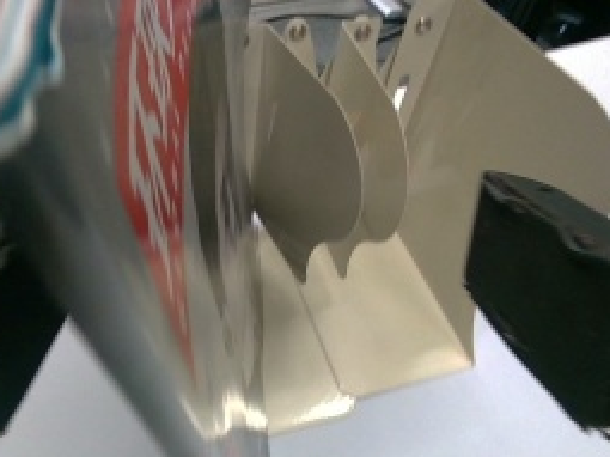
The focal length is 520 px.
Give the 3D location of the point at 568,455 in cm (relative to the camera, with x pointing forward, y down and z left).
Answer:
(30.4, 12.3, -14.1)

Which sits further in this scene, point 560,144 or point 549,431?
point 549,431

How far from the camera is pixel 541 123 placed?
0.799ft

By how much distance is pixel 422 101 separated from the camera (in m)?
0.32

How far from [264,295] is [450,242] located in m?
0.12

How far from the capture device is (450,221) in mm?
321

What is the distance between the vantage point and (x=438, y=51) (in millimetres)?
296

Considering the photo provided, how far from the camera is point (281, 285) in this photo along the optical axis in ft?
1.12

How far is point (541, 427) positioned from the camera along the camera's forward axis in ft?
1.02

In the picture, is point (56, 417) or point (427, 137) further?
point (427, 137)

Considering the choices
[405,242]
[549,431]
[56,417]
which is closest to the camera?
[56,417]

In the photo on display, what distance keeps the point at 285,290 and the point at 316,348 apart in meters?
0.04

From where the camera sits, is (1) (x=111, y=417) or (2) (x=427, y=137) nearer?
(1) (x=111, y=417)

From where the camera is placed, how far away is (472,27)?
26.9 cm

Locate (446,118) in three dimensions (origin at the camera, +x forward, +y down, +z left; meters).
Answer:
(0.305, -0.063, -0.079)

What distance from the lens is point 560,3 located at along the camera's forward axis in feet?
5.71

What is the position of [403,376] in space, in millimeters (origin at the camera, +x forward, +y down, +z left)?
(316, 87, -56)

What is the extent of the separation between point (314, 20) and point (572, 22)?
82.9 cm

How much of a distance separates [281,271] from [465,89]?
158 millimetres

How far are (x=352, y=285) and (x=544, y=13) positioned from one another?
167.3 centimetres

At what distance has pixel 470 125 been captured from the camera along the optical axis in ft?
0.95

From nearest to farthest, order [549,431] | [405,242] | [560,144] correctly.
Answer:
[560,144] < [549,431] < [405,242]
